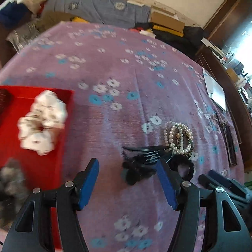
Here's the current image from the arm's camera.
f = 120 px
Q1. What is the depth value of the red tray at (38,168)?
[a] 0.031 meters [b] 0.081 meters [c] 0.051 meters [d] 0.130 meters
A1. d

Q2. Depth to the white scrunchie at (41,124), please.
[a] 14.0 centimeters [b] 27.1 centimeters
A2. a

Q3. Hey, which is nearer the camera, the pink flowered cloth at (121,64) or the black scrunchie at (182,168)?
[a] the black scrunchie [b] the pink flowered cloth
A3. a

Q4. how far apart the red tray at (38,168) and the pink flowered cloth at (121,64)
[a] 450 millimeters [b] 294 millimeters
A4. b

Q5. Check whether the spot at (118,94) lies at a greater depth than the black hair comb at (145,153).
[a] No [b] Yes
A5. b

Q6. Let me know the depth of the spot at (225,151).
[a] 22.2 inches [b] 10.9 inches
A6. b

